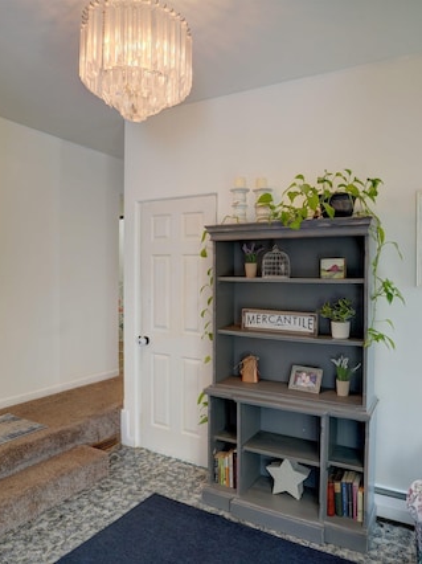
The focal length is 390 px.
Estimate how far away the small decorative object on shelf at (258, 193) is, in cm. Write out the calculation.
Opposite edges: (261, 177), (264, 221)
True size ≈ 28.7 cm
Size in the image = √((264 - 261)² + (221 - 177)²) = 44 px
Depth = focal length × true size / size in the image = 390 × 28.7 / 44 = 254.4 cm
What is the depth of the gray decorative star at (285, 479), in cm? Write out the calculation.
Opposite edges: (265, 466), (305, 480)
True size ≈ 25.8 cm
Size in the image = √((305 - 265)² + (480 - 466)²) = 42 px
Depth = focal length × true size / size in the image = 390 × 25.8 / 42 = 239.6 cm
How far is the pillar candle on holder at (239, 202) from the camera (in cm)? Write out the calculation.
Opposite edges: (239, 176), (239, 222)
True size ≈ 30.5 cm
Size in the image = 222 - 176 = 46 px
Depth = focal length × true size / size in the image = 390 × 30.5 / 46 = 258.6 cm
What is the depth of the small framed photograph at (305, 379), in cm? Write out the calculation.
Opposite edges: (289, 376), (321, 381)
True size ≈ 20.4 cm
Size in the image = √((321 - 289)² + (381 - 376)²) = 32 px
Depth = focal length × true size / size in the image = 390 × 20.4 / 32 = 248.6 cm
